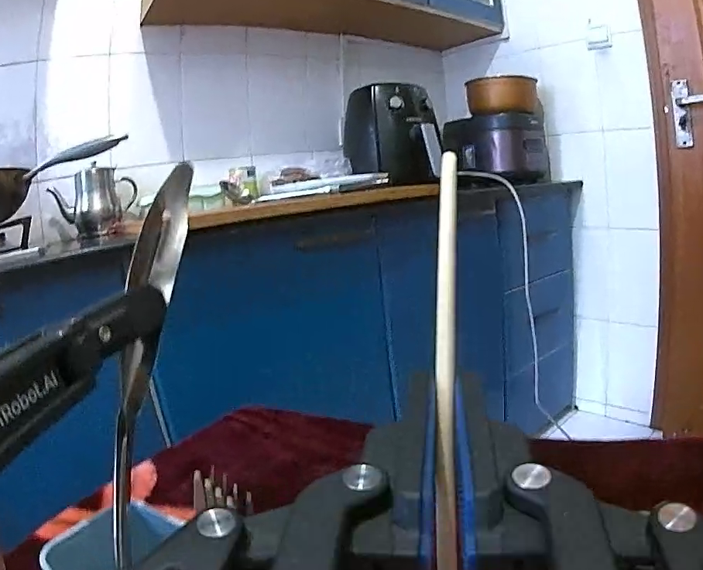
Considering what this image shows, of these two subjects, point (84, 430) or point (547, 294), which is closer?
point (84, 430)

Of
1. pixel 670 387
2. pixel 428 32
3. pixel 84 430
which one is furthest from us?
pixel 428 32

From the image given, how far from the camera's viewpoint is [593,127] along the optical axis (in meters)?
1.226

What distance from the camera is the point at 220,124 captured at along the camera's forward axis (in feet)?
3.911

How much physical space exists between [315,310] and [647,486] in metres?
0.638

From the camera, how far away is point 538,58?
1314 millimetres

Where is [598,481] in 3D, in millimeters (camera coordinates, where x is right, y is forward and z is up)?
(174, 293, -148)

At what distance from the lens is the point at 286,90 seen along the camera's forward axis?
1.290 metres

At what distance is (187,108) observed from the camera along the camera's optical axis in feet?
3.725

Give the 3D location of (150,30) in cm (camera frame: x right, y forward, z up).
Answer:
(-55.7, 103.7, 64.4)

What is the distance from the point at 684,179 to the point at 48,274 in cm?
134.3

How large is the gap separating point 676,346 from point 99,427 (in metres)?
1.343

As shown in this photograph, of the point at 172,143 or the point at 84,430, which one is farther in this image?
the point at 172,143

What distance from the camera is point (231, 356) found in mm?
751

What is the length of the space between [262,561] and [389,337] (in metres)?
0.886

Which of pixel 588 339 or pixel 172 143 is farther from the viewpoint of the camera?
pixel 588 339

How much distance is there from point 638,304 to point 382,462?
1.420 metres

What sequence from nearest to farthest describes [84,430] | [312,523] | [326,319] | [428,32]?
[312,523], [84,430], [326,319], [428,32]

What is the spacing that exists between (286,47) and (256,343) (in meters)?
0.927

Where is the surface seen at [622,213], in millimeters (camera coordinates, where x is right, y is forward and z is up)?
(785, 1216, 208)

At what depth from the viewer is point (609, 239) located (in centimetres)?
126.5

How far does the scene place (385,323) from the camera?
0.940 metres

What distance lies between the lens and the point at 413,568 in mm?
66
